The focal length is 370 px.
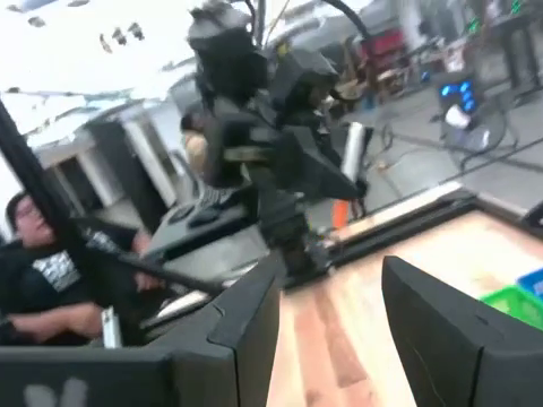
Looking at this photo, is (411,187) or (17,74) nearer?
(411,187)

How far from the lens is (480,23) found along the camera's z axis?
152.60 inches

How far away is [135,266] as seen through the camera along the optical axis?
0.692m

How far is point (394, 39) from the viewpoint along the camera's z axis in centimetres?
432.5

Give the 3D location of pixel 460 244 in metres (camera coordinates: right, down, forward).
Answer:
(0.325, 0.071, 0.605)

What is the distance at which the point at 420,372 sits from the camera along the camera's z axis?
7.8cm

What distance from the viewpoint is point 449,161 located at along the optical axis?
10.629 feet

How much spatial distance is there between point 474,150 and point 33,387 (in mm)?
3574

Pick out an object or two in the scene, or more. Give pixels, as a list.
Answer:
- seated person (29, 271)

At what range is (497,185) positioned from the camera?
2529 millimetres

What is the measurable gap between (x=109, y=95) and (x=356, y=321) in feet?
14.856

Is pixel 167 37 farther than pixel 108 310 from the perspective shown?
Yes

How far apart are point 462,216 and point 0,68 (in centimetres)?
462.4

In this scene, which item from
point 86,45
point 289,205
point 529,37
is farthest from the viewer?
point 86,45

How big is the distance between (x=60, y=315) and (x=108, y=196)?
3.822 m

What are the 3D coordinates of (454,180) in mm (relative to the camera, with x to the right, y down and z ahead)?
(1487, -188, 2878)

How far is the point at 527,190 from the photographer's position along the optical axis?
230.4cm

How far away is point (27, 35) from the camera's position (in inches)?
153.49
